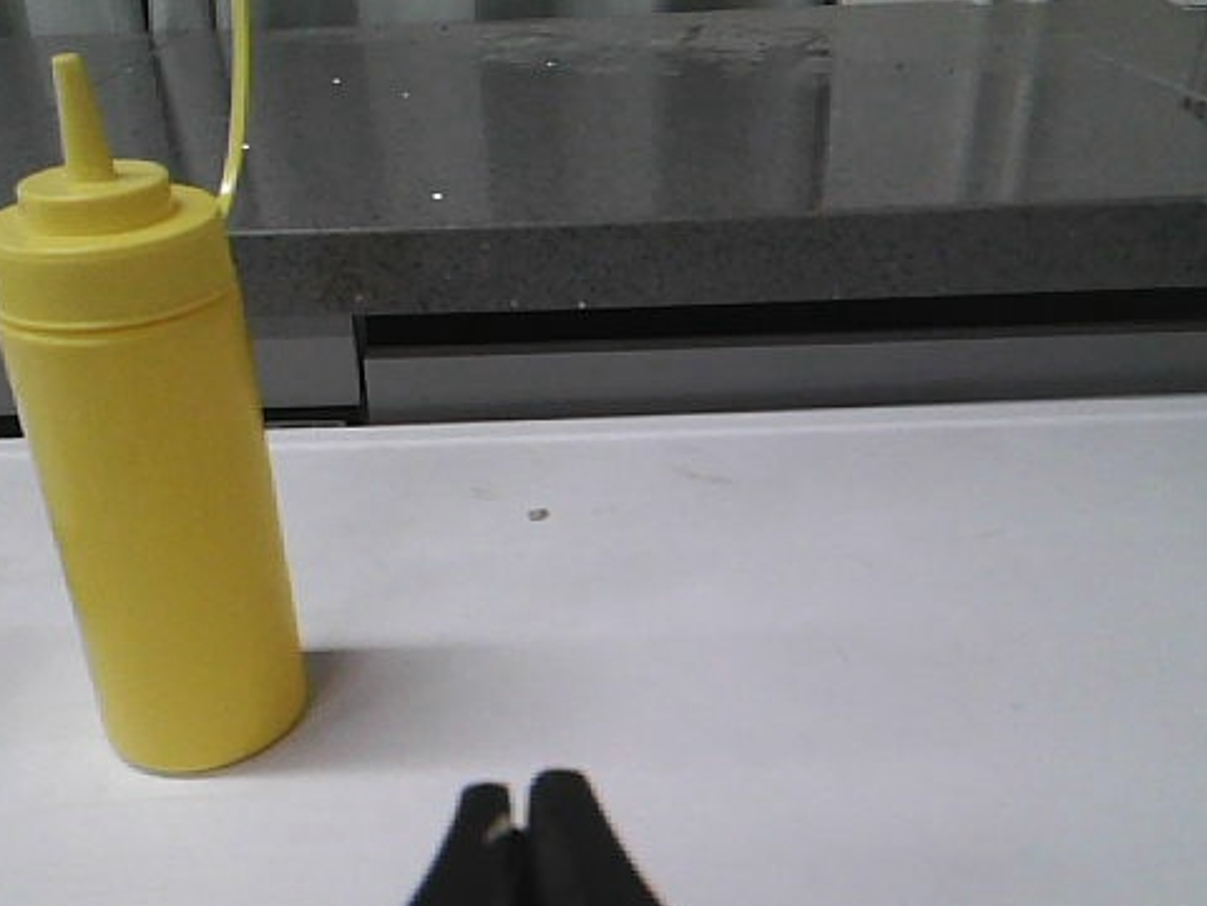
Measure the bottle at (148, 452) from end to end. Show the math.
Real size ~ 20.1 cm
Edges: (62, 55), (216, 766)
Size in the image = sqrt((216 - 62)**2 + (766 - 55)**2) = 727 px
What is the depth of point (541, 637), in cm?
43.5
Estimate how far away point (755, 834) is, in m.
0.348
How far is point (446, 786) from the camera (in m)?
0.369
